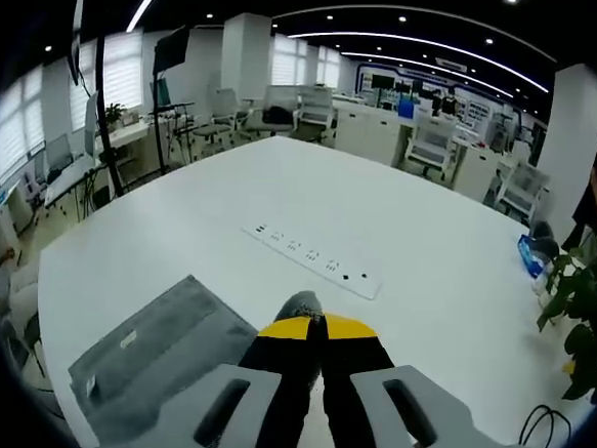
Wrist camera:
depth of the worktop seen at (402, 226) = 0.483 m
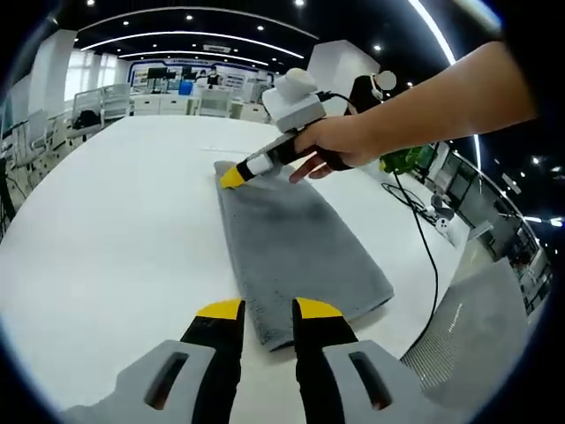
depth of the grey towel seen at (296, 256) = 0.214 m
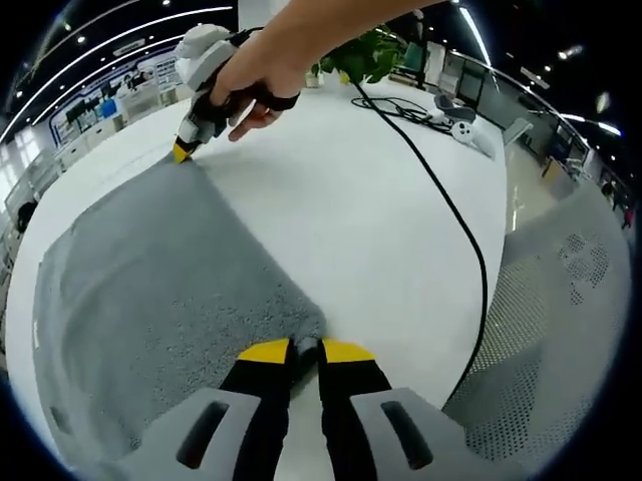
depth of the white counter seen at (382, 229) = 0.190 m
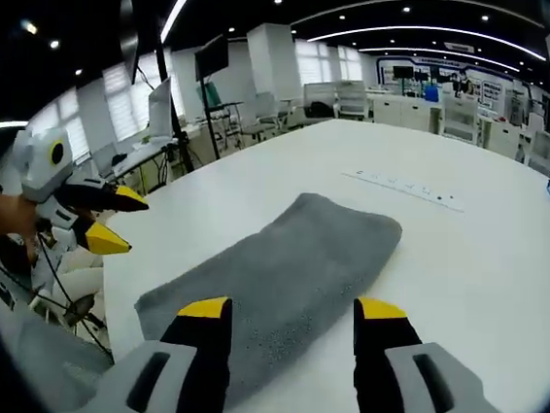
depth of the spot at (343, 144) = 0.657 m
